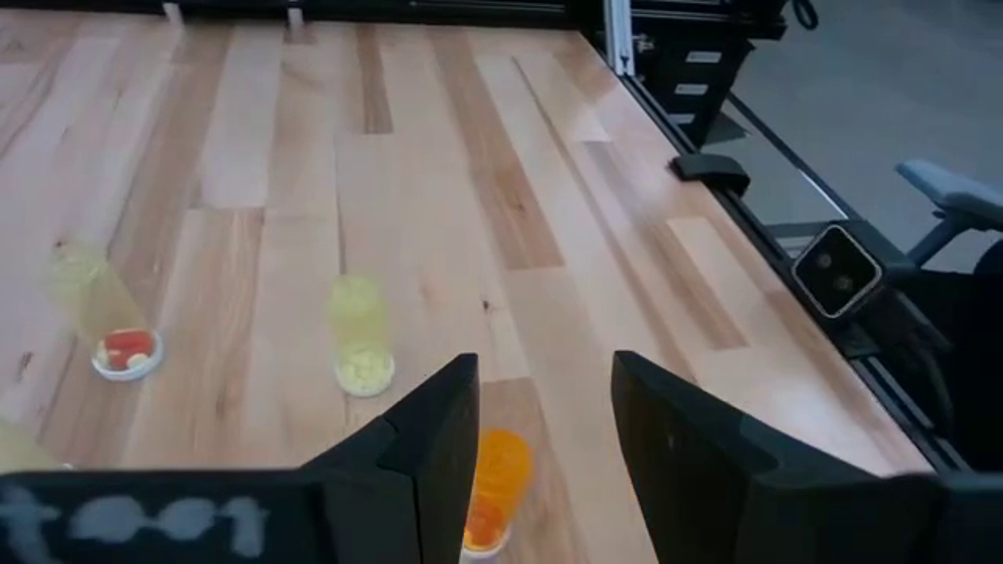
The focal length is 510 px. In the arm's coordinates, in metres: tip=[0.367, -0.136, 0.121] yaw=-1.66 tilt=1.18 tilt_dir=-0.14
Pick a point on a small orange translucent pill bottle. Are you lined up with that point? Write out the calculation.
Small orange translucent pill bottle: pixel (503, 472)
Where the gripper would land if lowered vertically: (508, 506)
Error right in the picture ≈ -0.003 m
Error up in the picture ≈ 0.010 m
Picture right, in the arm's axes = (cos(yaw), sin(yaw)) = (cos(-1.66), sin(-1.66)) = (-0.089, -0.996)
Picture up, in the arm's axes = (-sin(yaw), cos(yaw)) = (0.996, -0.089)
Move = error right * picture right + error up * picture up = -0.003 * (-0.089, -0.996) + 0.010 * (0.996, -0.089) = (0.010, 0.002) m
New position = tip + move = (0.367, -0.136) + (0.010, 0.002) = (0.377, -0.134) m
Length of the move = sqrt(0.010^2 + 0.002^2) = 0.010 m
Lined up (within 0.02 m)? 0.010 < 0.02, so yes
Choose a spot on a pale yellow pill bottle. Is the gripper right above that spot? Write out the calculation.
Pale yellow pill bottle: pixel (356, 304)
Where the gripper would land if lowered vertically: (508, 506)
Error right in the picture ≈ -0.061 m
Error up in the picture ≈ 0.074 m
Picture right, in the arm's axes = (cos(yaw), sin(yaw)) = (cos(-1.66), sin(-1.66)) = (-0.089, -0.996)
Picture up, in the arm's axes = (-sin(yaw), cos(yaw)) = (0.996, -0.089)
Move = error right * picture right + error up * picture up = -0.061 * (-0.089, -0.996) + 0.074 * (0.996, -0.089) = (0.079, 0.054) m
New position = tip + move = (0.367, -0.136) + (0.079, 0.054) = (0.446, -0.082) m
Length of the move = sqrt(0.079^2 + 0.054^2) = 0.096 m
Lined up (within 0.02 m)? 0.096 >= 0.02, so no
